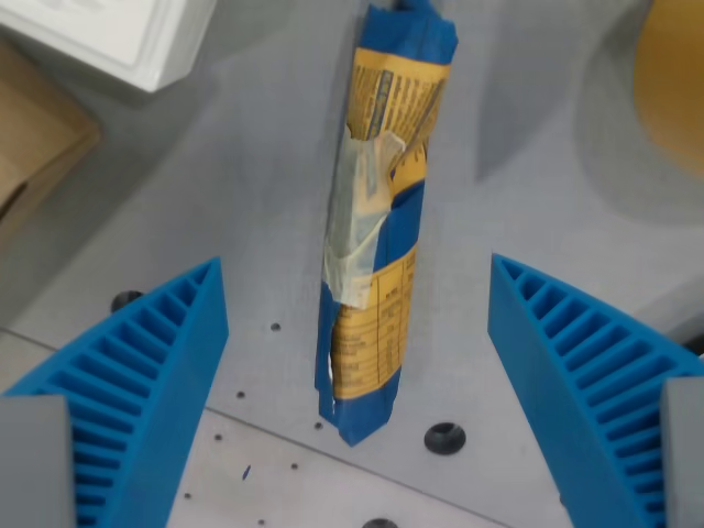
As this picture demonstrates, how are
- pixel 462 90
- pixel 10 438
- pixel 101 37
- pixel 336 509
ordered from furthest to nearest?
pixel 336 509
pixel 462 90
pixel 101 37
pixel 10 438

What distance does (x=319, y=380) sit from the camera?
242 millimetres

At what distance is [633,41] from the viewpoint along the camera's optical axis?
219mm

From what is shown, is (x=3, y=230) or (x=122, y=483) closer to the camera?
(x=122, y=483)

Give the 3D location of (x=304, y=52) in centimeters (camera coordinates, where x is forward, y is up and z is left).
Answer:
(22.0, 7.2, 1.7)

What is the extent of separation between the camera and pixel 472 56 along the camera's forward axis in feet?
0.723

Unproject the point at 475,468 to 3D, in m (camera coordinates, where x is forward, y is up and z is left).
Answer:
(0.297, -0.088, -0.053)

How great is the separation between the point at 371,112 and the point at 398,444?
0.512ft

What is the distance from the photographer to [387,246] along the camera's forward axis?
217 millimetres

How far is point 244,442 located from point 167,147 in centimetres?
13.1

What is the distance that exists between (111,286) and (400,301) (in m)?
0.112

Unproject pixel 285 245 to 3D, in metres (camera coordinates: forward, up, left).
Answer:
(0.250, 0.009, 0.027)

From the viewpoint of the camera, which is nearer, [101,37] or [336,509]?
[101,37]

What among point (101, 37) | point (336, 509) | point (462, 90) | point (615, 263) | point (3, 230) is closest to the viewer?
point (101, 37)

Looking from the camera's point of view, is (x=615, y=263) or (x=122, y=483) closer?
(x=122, y=483)

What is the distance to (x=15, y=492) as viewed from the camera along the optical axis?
0.083 meters

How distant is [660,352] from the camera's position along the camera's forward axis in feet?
0.341

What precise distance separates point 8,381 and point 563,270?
22.7 cm

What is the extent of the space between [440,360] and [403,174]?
0.087 m

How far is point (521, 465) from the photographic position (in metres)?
0.296

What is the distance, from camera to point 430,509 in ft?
1.007

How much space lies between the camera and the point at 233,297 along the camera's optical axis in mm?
259

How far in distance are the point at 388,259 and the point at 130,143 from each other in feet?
0.324
